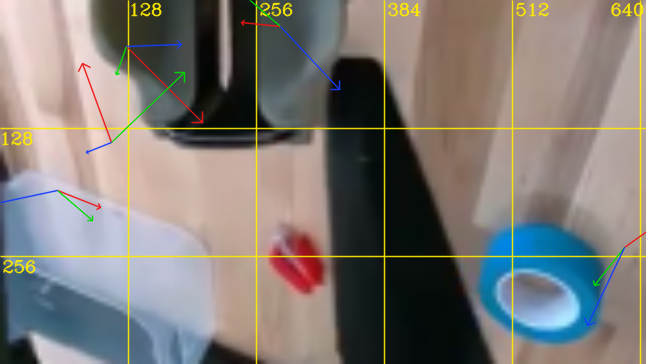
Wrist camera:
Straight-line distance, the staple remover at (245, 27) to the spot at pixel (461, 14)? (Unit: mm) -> 248
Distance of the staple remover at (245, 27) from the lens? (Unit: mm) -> 93
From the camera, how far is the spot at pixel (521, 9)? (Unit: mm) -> 310
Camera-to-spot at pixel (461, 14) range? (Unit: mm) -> 323
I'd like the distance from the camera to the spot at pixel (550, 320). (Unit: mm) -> 395
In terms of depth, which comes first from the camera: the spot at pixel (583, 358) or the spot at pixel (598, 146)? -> spot at pixel (598, 146)
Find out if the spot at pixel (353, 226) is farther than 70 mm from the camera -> Yes
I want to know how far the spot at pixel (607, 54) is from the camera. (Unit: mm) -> 308
